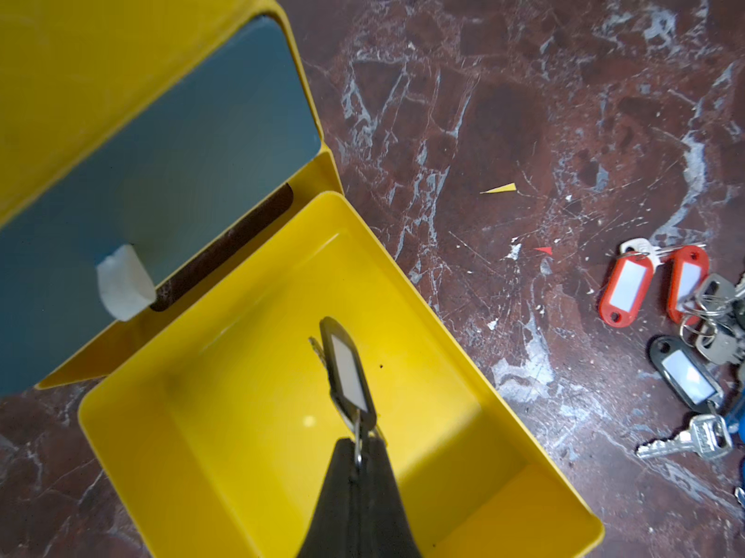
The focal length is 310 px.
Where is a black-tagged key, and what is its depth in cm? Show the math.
Position in the image: (699, 390)
Edge pixels: (670, 386), (700, 362)
Size in pixels = √((700 - 670)² + (386 - 362)²) = 38 px
Physical size ≈ 2.3 cm
Depth = focal length × physical size / size in pixels = 310 × 2.3 / 38 = 18.8 cm
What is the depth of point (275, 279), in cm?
22.4
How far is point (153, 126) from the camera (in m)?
0.089
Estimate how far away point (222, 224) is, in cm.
14.7
